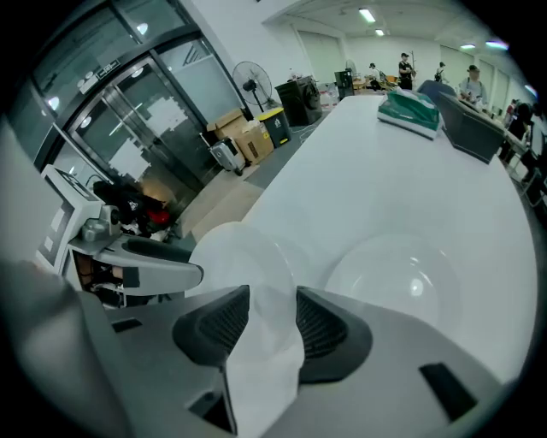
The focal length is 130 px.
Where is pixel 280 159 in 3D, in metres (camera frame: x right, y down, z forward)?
(0.100, -0.876, 1.665)

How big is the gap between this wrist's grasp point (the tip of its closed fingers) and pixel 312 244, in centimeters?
7.9

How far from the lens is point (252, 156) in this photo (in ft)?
5.585

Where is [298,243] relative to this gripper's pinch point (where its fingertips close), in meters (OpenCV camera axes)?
(0.040, -0.027, 0.057)

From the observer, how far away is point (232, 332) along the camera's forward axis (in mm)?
82

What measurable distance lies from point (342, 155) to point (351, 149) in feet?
0.099

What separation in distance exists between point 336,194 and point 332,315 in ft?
0.539

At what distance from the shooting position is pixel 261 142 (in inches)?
65.73

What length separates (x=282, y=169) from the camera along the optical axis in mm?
268

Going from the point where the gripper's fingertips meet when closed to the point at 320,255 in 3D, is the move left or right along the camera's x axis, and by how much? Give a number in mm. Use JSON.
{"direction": "right", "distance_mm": 63}

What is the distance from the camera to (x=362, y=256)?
0.395 feet

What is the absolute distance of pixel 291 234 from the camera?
175mm

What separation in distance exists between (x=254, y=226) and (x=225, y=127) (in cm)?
203.1

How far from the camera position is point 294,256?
0.510 feet

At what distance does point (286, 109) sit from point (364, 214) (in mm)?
2738

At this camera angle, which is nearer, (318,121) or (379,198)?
(379,198)

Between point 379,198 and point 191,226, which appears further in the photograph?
point 191,226

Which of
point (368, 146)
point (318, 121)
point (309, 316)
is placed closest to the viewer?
point (309, 316)

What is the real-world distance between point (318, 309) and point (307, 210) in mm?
136

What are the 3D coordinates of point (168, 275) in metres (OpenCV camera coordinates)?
(-0.093, 0.046, 0.091)

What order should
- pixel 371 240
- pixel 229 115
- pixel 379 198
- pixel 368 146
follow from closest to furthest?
pixel 371 240 → pixel 379 198 → pixel 368 146 → pixel 229 115

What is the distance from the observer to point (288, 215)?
19.5cm

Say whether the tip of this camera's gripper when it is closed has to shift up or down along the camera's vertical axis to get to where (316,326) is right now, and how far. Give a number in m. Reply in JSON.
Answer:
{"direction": "down", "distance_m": 0.021}

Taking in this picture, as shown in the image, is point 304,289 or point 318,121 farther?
point 318,121

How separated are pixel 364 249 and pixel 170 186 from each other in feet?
8.245

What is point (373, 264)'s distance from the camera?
0.112 m

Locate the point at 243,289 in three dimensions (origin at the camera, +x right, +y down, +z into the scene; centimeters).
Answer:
(-2.6, 5.8, 10.3)
